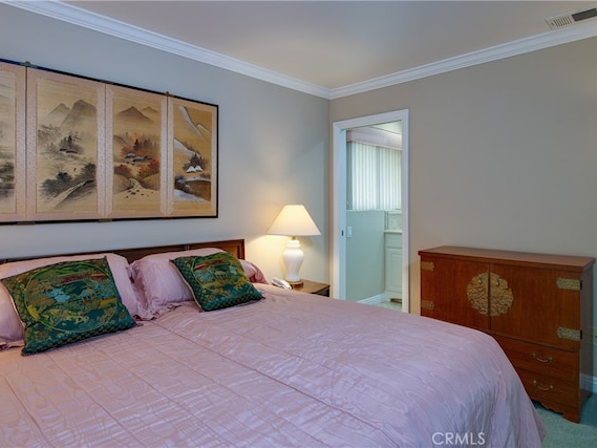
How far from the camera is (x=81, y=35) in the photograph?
94.8 inches

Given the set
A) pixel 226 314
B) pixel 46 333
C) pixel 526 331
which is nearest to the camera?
pixel 46 333

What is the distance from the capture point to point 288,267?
11.3ft

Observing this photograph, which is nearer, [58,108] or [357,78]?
[58,108]

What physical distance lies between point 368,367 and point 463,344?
518mm

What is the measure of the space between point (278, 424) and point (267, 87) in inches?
121

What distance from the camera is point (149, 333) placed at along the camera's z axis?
188 centimetres

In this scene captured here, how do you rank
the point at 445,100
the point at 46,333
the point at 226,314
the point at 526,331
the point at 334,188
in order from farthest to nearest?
the point at 334,188 → the point at 445,100 → the point at 526,331 → the point at 226,314 → the point at 46,333

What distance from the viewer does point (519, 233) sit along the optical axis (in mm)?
3048

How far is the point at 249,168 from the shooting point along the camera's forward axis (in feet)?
11.2

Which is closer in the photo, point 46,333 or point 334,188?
point 46,333

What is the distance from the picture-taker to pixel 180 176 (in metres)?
2.92

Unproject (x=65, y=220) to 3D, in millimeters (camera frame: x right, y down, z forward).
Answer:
(-1445, -19, 2349)

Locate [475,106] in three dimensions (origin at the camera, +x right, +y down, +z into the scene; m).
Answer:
(1.47, -0.97, 3.24)

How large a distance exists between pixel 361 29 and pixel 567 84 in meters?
1.52

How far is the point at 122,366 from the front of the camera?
149 cm

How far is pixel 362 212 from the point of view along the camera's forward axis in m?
4.73

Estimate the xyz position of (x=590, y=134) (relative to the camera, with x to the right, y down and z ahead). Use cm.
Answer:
(202, -62, 273)

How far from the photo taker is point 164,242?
9.34 feet

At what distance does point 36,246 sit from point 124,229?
53cm

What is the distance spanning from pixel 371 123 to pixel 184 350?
2982 mm

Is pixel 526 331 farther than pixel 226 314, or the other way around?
pixel 526 331

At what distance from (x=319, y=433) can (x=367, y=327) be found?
893mm
